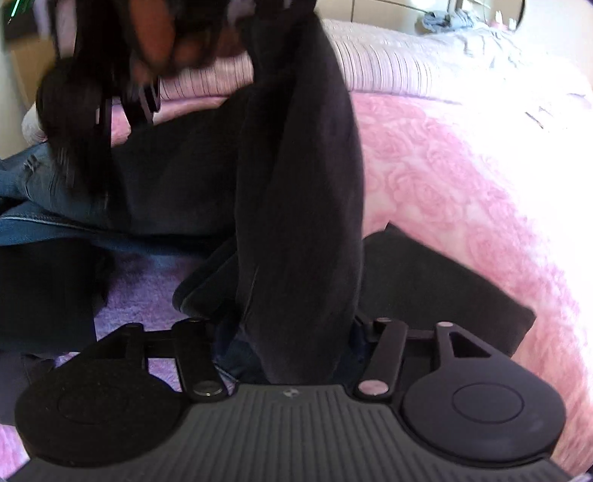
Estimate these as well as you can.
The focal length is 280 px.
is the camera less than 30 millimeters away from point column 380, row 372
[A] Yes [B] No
B
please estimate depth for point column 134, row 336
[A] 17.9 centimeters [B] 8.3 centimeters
B
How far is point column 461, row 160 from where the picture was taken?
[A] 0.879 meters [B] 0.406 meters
B
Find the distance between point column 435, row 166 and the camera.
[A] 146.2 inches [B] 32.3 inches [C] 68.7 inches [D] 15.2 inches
D
